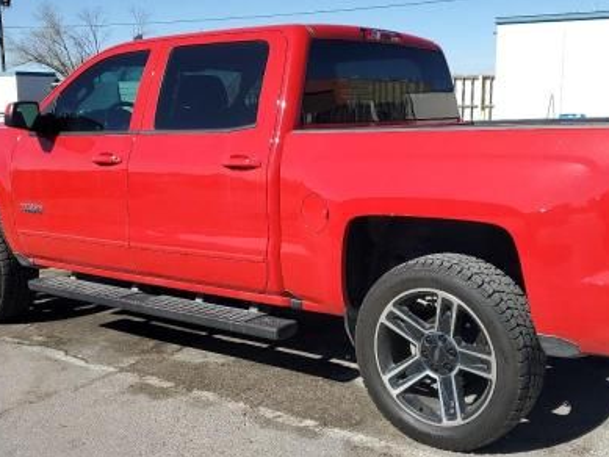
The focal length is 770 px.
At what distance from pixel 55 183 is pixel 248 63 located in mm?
1681

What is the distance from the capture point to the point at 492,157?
3201 mm

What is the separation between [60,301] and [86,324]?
79 centimetres

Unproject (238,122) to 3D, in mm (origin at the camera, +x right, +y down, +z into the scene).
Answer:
(-351, -572, 4242)

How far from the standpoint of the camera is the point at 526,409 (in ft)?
10.8

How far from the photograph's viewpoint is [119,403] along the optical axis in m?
4.32

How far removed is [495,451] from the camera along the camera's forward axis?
11.4 ft

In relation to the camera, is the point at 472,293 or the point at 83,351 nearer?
the point at 472,293

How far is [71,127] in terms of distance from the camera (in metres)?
5.21

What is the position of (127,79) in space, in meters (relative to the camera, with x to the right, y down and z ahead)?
(-1.09, -0.93, 4.94)

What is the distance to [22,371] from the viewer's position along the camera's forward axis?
490 centimetres

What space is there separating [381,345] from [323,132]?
108 centimetres

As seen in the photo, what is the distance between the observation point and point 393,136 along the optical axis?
11.6ft

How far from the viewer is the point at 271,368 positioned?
187 inches

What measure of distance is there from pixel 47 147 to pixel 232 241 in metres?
1.75

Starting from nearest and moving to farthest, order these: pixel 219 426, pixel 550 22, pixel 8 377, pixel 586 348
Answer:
pixel 586 348, pixel 219 426, pixel 8 377, pixel 550 22

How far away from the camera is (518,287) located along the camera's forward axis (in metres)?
3.38

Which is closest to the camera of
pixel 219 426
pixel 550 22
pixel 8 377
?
pixel 219 426

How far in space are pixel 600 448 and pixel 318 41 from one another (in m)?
2.56

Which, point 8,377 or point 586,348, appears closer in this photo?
point 586,348

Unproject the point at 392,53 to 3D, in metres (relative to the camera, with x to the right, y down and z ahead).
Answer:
(0.55, -1.10, 4.83)

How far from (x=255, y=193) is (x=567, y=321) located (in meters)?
1.74
